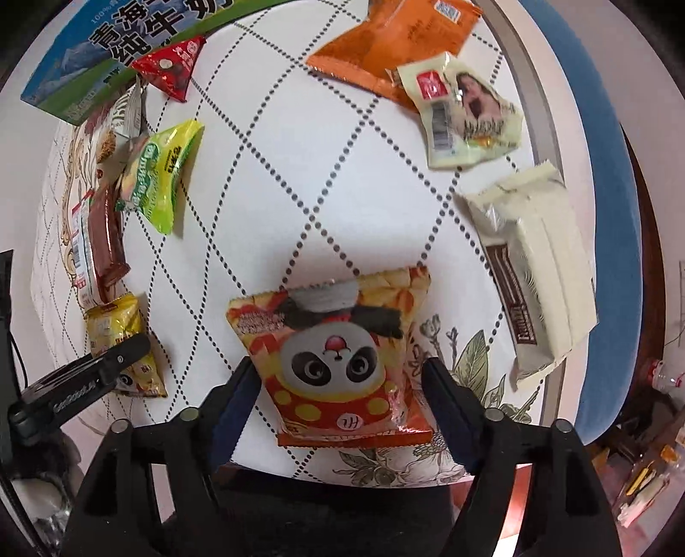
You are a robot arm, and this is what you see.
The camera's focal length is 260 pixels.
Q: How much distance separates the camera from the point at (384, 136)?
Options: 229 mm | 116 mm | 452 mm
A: 116 mm
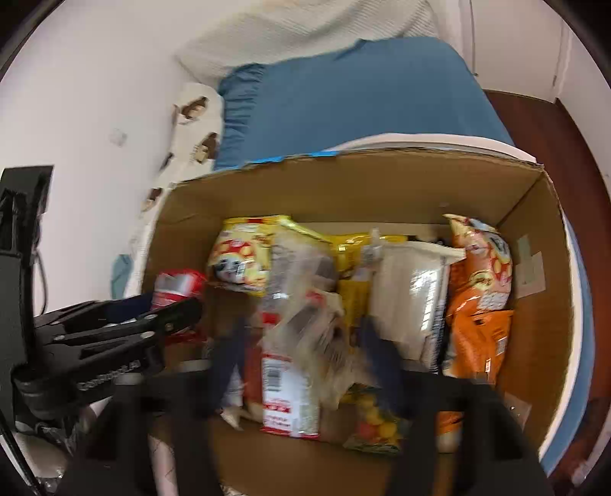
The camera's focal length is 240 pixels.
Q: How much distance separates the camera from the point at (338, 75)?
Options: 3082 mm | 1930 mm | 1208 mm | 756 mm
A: 756 mm
